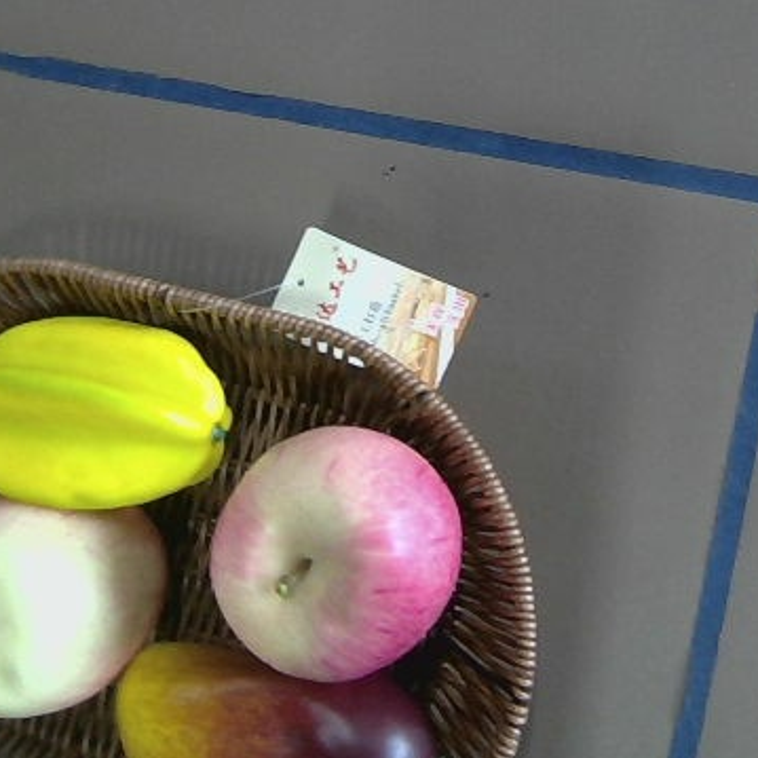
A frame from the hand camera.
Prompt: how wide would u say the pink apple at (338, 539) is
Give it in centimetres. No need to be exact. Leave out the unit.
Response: 8

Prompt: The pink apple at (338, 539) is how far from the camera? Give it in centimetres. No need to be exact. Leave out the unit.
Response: 30

